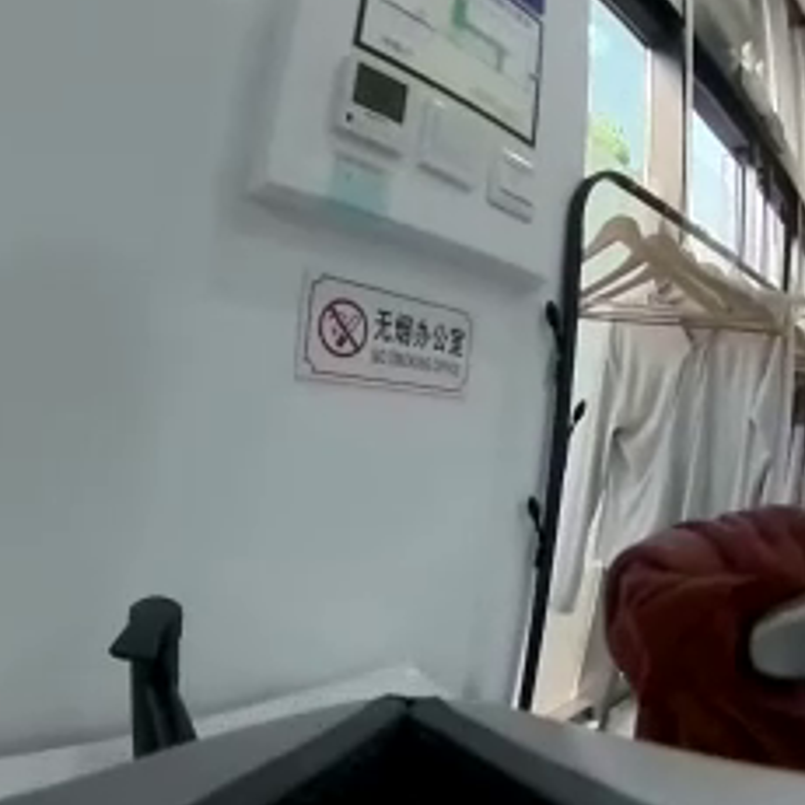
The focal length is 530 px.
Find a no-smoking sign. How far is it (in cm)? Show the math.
Pixel: (358, 334)
Endpoints: (379, 388), (391, 290)
Apparent span = √((391 - 379)² + (388 - 290)²) = 99 px
Physical span ≈ 11.5 cm
Depth = focal length · physical span / apparent span = 530 · 11.5 / 99 = 61.6 cm
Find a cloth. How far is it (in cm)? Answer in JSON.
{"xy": [684, 600], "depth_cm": 17.1}
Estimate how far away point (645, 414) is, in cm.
102.9
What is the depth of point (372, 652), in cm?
65.7
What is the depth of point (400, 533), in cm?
65.9
